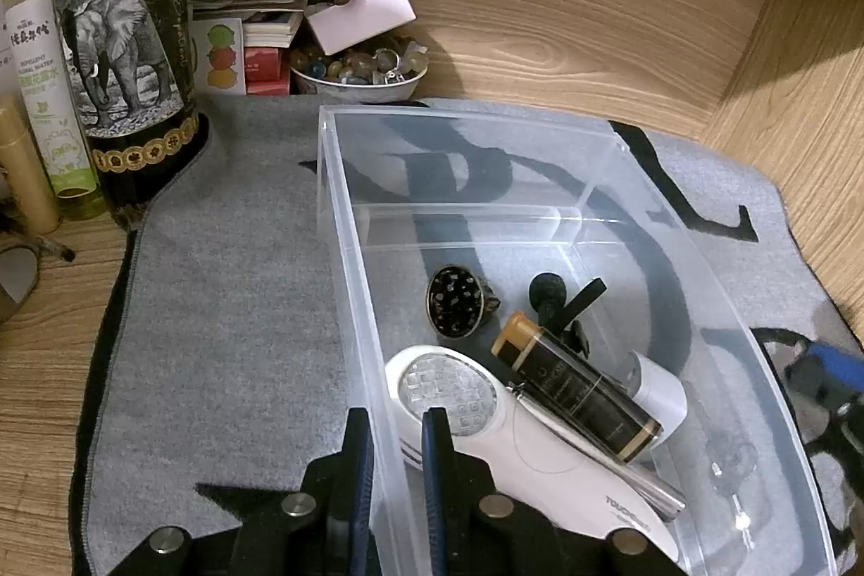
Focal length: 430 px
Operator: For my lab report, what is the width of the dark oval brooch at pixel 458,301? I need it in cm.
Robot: Just about 3.1cm.
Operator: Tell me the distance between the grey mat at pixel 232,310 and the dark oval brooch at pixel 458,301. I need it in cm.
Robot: That's roughly 10.7cm.
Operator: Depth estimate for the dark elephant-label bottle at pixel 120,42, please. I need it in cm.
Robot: Somewhere near 13.4cm.
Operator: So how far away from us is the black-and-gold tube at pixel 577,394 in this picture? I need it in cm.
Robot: About 15.9cm from the camera.
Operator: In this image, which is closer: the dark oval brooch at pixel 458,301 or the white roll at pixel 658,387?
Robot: The nearer one is the white roll.
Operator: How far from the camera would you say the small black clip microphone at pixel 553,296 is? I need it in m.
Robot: 0.205m or so.
